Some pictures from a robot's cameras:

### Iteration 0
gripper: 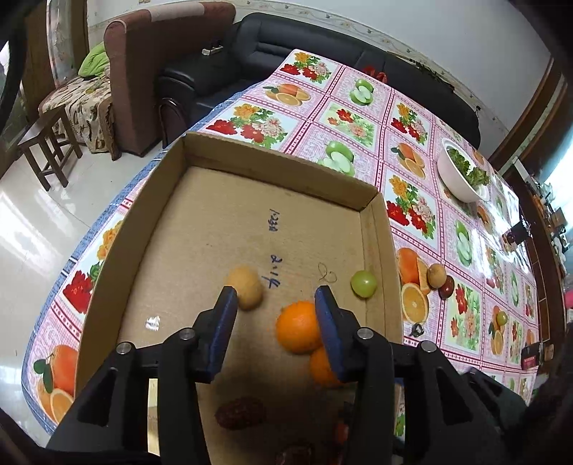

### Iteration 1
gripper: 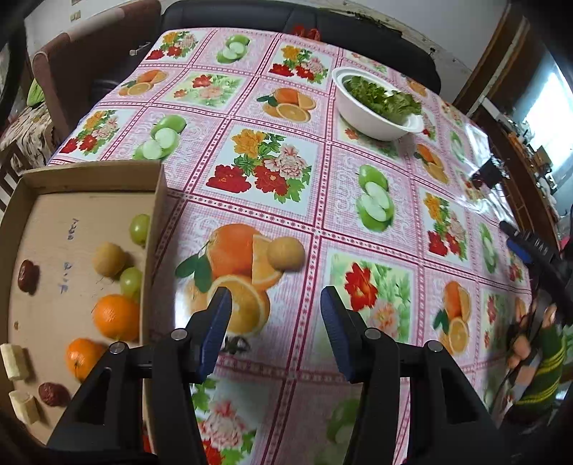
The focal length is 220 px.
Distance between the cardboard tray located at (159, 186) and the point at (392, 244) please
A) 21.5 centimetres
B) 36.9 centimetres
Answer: A
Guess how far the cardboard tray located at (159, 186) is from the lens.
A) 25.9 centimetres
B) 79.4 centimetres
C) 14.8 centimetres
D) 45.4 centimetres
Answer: C
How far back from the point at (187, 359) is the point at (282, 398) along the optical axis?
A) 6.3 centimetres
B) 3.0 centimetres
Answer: A
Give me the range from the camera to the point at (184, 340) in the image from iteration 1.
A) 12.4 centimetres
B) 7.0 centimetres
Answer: B
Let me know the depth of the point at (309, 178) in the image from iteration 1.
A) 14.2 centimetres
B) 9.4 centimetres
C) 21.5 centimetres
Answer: C
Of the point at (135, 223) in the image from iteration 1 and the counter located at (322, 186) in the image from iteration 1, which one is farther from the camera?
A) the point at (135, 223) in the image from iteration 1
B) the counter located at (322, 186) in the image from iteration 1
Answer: B
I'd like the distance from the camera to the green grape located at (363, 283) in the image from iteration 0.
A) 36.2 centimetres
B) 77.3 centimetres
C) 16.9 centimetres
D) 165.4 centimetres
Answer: C
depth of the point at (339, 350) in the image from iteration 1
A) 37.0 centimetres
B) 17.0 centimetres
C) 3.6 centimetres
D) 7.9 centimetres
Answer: D
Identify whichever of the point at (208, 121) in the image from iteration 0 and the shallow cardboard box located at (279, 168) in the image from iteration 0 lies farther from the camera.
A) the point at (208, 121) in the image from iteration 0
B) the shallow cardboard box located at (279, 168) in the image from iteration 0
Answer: A
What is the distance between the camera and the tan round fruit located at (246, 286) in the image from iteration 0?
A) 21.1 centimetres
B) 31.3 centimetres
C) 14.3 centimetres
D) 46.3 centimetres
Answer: C
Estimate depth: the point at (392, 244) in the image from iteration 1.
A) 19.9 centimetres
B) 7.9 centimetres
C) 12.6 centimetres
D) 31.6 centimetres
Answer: A
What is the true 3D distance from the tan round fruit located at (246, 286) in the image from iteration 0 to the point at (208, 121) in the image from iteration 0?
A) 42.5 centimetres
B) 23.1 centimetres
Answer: B
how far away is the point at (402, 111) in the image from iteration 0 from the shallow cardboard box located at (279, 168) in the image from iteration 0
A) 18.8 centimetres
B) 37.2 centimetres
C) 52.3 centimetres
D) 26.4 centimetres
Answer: B
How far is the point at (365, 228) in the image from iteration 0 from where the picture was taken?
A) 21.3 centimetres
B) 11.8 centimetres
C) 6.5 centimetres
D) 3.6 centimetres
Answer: A
